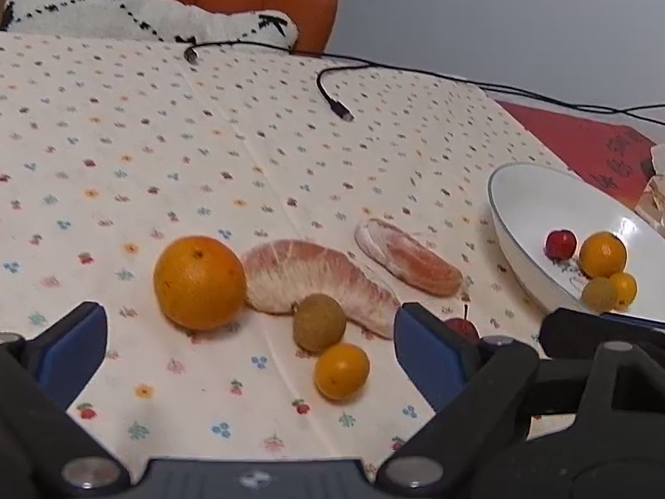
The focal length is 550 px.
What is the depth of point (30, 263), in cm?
24.8
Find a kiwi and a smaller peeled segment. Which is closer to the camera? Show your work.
Kiwi: pixel (318, 318), depth: about 24.2 cm
Smaller peeled segment: pixel (392, 248), depth: about 30.7 cm
Depths: 24.2 < 30.7
Closer to the camera: kiwi
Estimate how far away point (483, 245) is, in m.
0.365
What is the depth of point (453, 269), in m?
0.309
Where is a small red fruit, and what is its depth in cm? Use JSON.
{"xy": [561, 241], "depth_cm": 35.3}
